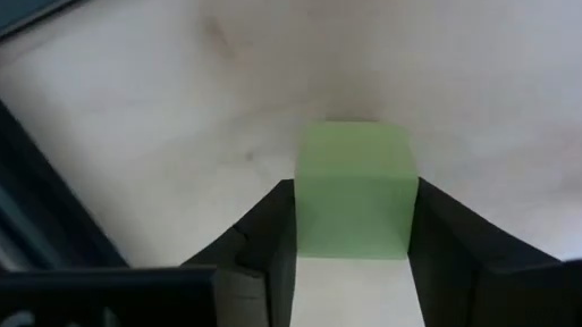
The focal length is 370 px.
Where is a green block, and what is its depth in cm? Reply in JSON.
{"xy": [356, 176], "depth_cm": 9.2}
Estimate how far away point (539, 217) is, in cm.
13.0
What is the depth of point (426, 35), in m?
0.107
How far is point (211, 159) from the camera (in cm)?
12.8
